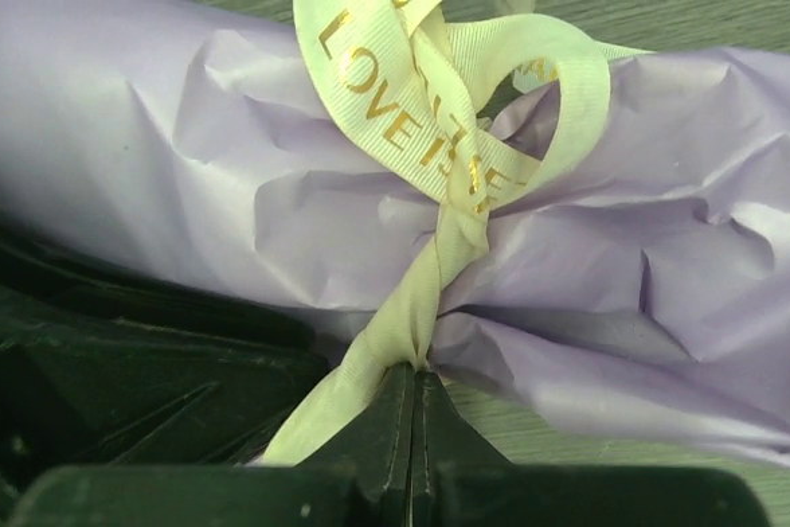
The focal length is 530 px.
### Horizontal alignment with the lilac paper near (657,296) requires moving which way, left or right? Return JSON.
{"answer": "right"}

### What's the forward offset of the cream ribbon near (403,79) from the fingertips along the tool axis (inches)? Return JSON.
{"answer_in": 1.6}

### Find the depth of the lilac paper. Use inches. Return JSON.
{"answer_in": 5.7}

